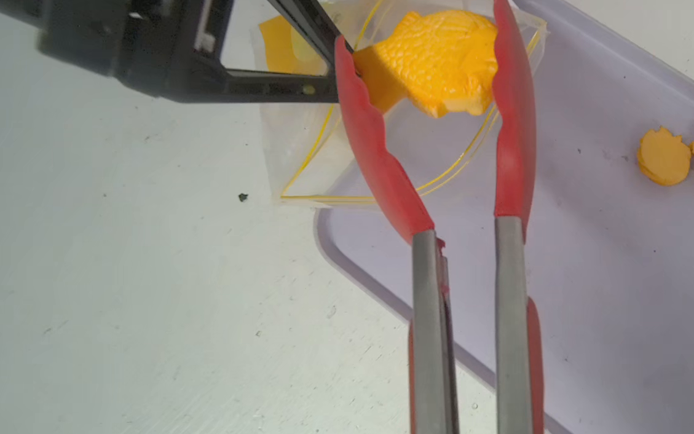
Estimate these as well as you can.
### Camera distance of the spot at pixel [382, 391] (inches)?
About 10.1 in.

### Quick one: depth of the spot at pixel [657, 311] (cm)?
Depth: 23.6 cm.

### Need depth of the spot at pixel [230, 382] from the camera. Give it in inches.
I'd estimate 11.0 in.

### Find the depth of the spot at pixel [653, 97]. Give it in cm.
Its depth is about 29.2 cm.

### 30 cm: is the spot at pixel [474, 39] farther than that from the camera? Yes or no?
No.

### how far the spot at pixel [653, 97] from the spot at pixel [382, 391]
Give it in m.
Close to 0.297 m.

